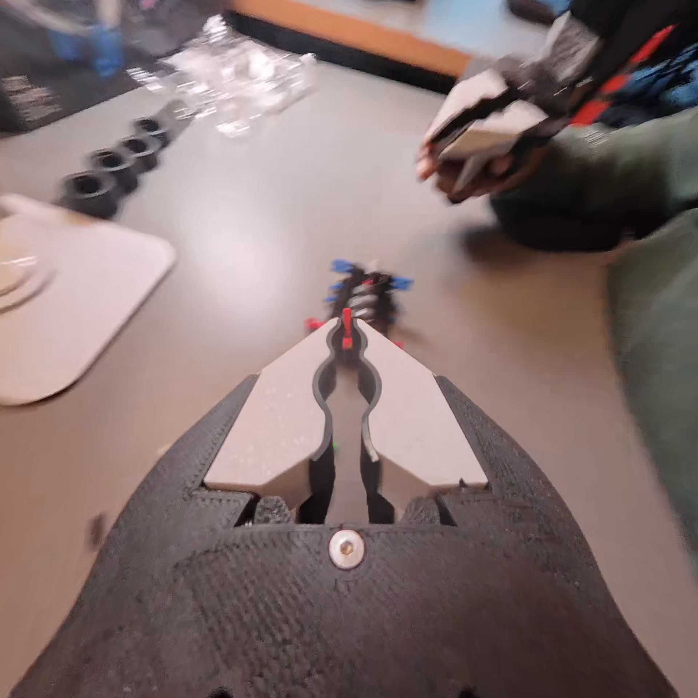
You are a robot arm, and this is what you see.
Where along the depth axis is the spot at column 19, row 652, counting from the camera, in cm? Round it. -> 15 cm
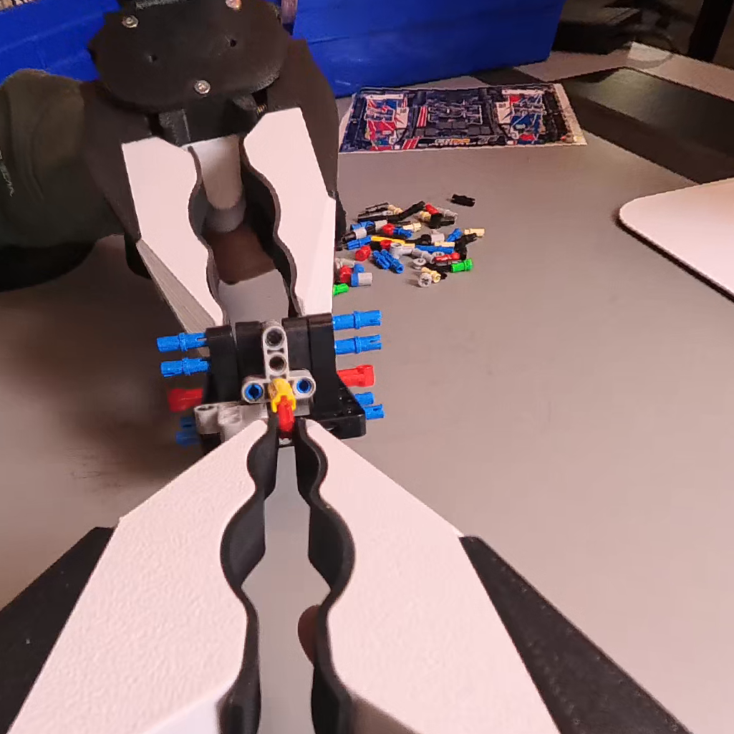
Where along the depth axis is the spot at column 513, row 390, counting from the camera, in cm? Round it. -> 28 cm
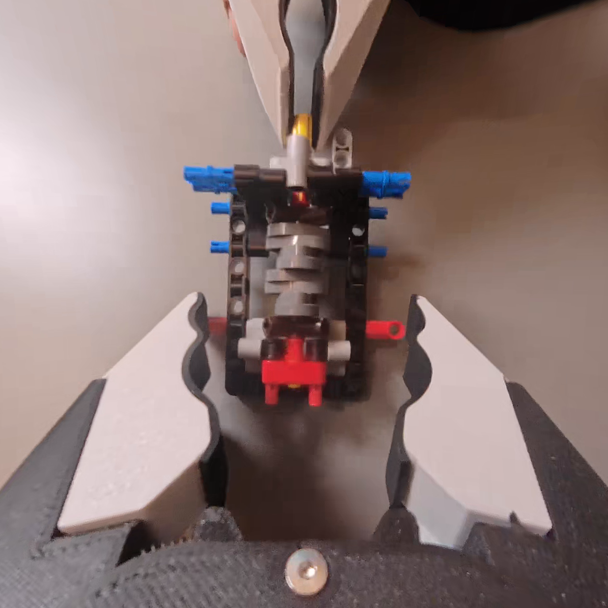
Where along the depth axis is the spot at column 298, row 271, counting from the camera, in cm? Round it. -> 13 cm
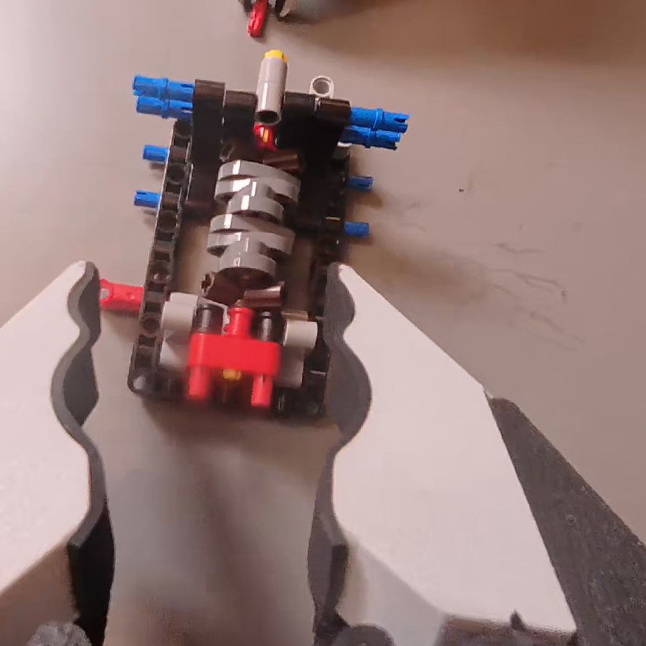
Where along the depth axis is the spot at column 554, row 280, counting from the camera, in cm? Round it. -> 20 cm
